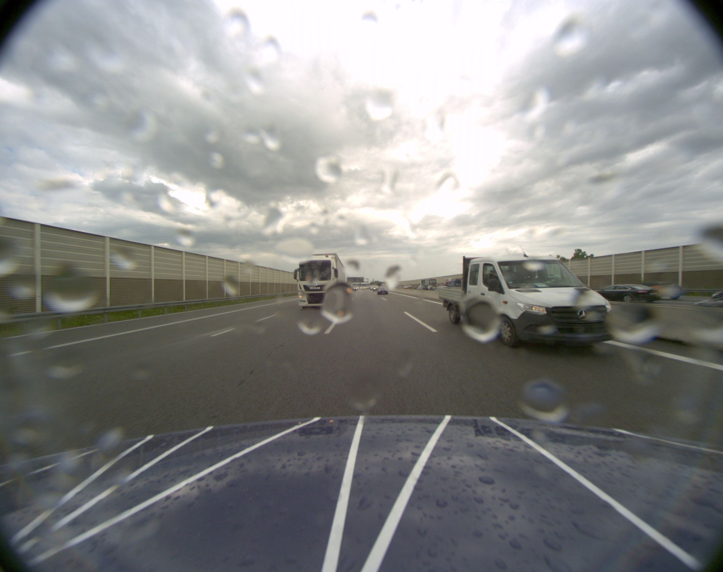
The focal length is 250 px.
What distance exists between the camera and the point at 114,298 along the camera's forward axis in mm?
19370

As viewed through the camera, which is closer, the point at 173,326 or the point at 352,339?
the point at 352,339

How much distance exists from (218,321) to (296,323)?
4393 mm

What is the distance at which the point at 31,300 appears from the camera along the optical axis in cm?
1452

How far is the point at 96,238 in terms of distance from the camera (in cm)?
1819

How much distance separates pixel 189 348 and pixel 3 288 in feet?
50.8

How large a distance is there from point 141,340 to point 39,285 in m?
13.3

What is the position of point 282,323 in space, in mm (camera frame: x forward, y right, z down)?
(11788, -3731, 1585)

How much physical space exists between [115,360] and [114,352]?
3.83 feet

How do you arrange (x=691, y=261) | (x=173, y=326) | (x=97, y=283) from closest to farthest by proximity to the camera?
(x=173, y=326), (x=97, y=283), (x=691, y=261)

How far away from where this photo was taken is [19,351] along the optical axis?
291 inches

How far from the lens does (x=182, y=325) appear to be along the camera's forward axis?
11854 millimetres

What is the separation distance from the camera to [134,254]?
21.2m

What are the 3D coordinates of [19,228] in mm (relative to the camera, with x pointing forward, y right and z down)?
(14203, -19182, -3360)

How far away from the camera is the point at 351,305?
21.0 metres

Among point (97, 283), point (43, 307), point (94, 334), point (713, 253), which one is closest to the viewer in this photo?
point (94, 334)

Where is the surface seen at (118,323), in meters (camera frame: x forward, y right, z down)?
(13.13, -12.66, 1.80)

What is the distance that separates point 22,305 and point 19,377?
49.7 feet

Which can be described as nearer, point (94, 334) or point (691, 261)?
point (94, 334)

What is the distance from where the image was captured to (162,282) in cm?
2392

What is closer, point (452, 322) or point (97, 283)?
point (452, 322)

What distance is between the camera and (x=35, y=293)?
48.2 ft

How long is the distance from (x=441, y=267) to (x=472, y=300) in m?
3.22
